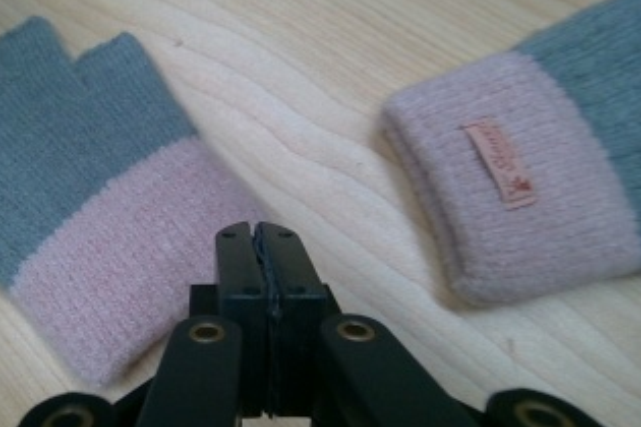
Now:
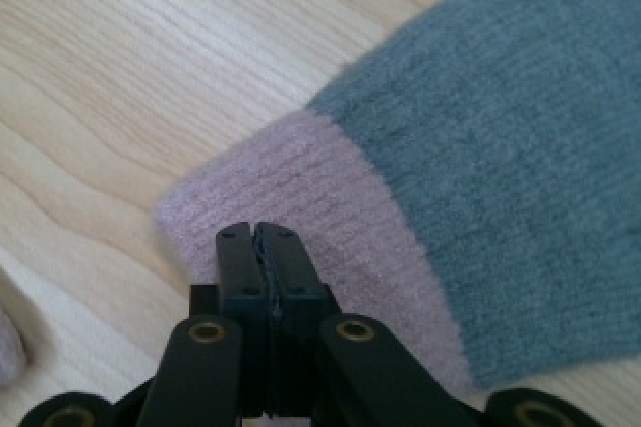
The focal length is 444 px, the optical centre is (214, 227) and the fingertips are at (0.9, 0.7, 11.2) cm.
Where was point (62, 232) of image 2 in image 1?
[299, 161]
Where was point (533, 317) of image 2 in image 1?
out of view
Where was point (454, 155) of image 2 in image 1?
[630, 96]
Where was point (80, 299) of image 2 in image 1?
[315, 210]
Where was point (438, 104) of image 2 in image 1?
[617, 61]
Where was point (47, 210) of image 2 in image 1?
[286, 144]
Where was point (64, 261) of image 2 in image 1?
[301, 182]
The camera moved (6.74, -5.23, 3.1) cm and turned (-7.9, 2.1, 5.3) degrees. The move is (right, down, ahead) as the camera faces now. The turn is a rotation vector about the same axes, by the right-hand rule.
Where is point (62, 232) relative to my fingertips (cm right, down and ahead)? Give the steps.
Match in image 1: (299, 161)
Lens distortion: small
With the camera's turn undone = (299, 161) rotated by (7.9, -2.1, -5.3) degrees = (275, 90)
Shift in x = 275 - 62 = 213 px
Pixels from centre = 275 - 214 = 61 px
Depth = (focal length · move right - pixels from centre · move ahead) / shift = (444 · 6.74 - 61 · 3.1) / 213 = (2992.56 - 189.1) / 213 = 2803.46 / 213 = 13.2 cm
Right of the camera = (x - centre x) · depth / focal length = (62 - 214) · 13.2 / 444 = -4.5 cm
Down from the camera = (y - centre y) · depth / focal length = (232 - 227) · 13.2 / 444 = 0.1 cm
From the fingertips = (right, down, depth) - fingertips = (-4.5, 0.1, 13.2) - (0.9, 0.7, 11.2) = (-5.4, -0.6, 2.0) cm
If I closed now, would that point be between the fingertips? no
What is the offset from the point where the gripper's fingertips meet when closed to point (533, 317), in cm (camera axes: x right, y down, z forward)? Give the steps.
Match in image 1: out of view, so can't triangulate
Depth ≈ 9.7 cm
Right of the camera = (x - centre x) · depth / focal length = (533 - 214) · 9.7 / 444 = 7.0 cm
Down from the camera = (y - centre y) · depth / focal length = (317 - 227) · 9.7 / 444 = 2.0 cm
From the fingertips = (right, down, depth) - fingertips = (7.0, 2.0, 9.7) - (0.9, 0.7, 11.2) = (6.1, 1.3, -1.5) cm
If I closed now, would that point be between the fingertips? no
